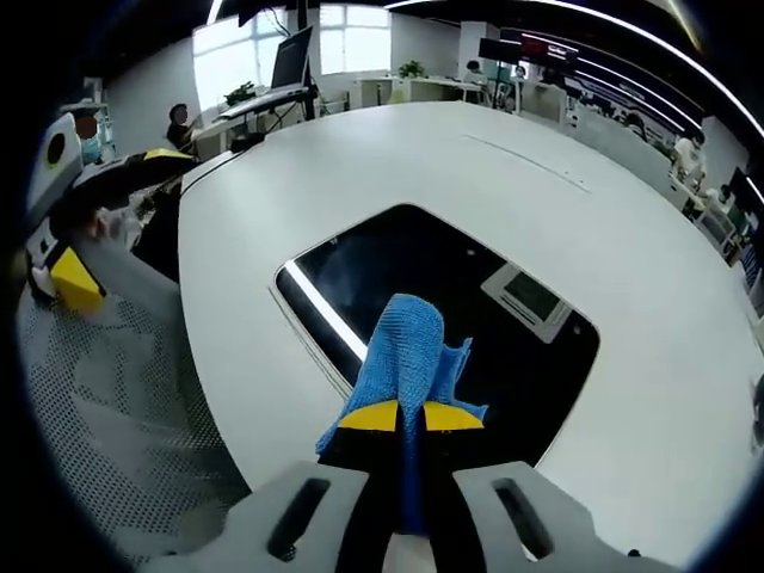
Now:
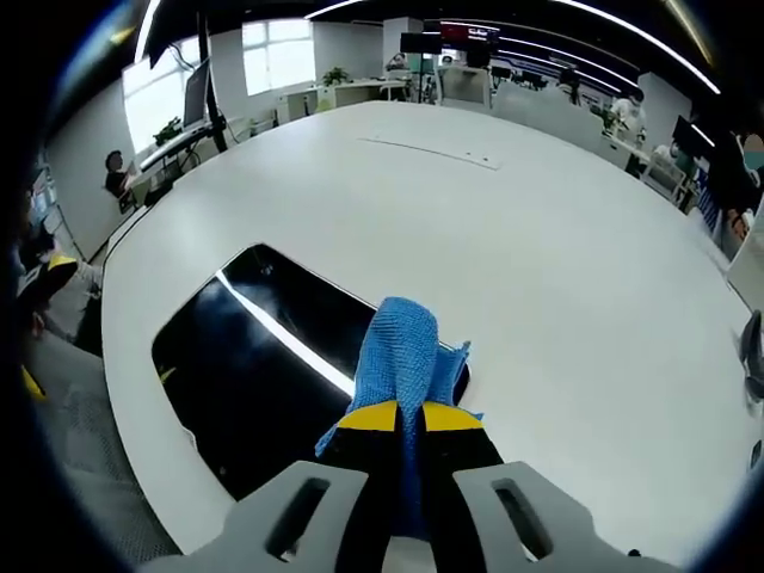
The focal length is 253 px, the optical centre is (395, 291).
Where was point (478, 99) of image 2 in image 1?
[552, 116]
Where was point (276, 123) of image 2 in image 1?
[349, 105]
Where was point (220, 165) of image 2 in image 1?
[312, 130]
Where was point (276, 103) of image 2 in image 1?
[349, 86]
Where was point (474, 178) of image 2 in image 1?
[569, 193]
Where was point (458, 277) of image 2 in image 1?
[571, 268]
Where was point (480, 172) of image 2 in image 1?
[572, 189]
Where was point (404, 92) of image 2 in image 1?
[478, 96]
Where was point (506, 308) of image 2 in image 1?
[603, 299]
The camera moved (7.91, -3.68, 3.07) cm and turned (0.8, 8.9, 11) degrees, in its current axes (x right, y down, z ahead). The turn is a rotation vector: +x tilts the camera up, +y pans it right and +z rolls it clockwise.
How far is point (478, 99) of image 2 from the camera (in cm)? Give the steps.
In image 1: (552, 116)
Lens distortion: too large to triangulate
Estimated depth ≈ 137.5 cm
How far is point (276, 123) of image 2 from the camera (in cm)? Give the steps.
In image 1: (349, 105)
Lens distortion: too large to triangulate
Estimated depth ≈ 364.9 cm
